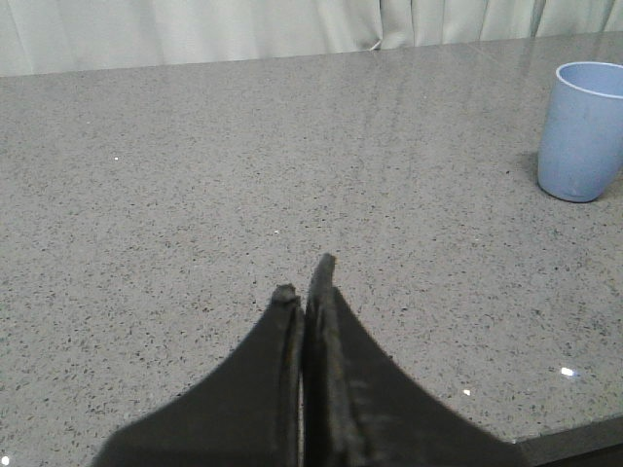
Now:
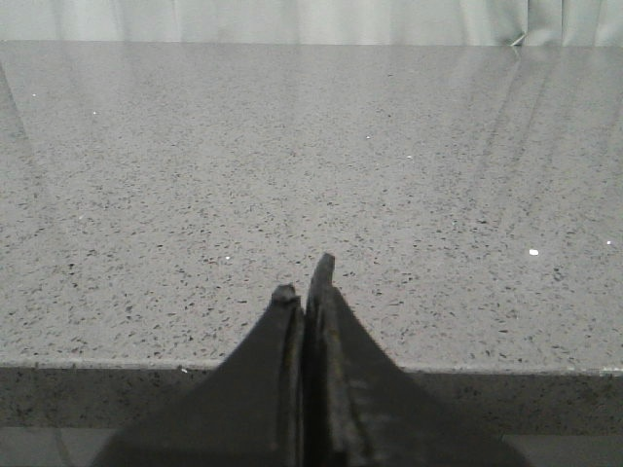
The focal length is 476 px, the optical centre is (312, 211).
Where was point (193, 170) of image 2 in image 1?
[70, 284]
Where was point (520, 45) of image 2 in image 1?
[378, 49]
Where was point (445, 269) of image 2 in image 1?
hidden
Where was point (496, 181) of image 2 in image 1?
[351, 252]
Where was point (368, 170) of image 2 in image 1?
[241, 256]
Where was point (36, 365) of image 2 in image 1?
out of view
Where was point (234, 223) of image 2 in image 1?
[117, 353]
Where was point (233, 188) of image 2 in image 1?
[113, 303]
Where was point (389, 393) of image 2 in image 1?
on the gripper
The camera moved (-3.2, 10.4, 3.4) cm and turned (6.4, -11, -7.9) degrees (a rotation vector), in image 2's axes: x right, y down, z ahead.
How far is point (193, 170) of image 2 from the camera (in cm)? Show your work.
In image 1: (70, 284)
Lens distortion: small
With the camera's turn undone = (70, 284) rotated by (-6.4, 11, 7.9) degrees = (162, 306)
Disparity in y = 306 - 170 = 136 px
Pixels from centre = 306 - 211 = 95 px
Depth = (focal length · move down - pixels from centre · move ahead) / disparity = (476 · 10.4 - 95 · 3.4) / 136 = (4950.4 - 323) / 136 = 4627.4 / 136 = 34.0 cm
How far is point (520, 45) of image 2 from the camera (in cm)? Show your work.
In image 1: (378, 49)
Lens distortion: small
With the camera's turn undone = (378, 49) rotated by (-6.4, 11, 7.9) degrees = (490, 117)
Disparity in y = 117 - 45 = 72 px
Pixels from centre = 117 - 211 = -94 px
Depth = (focal length · move down - pixels from centre · move ahead) / disparity = (476 · 10.4 - (-94) · 3.4) / 72 = (4950.4 - (-319.6)) / 72 = 5270 / 72 = 73.2 cm
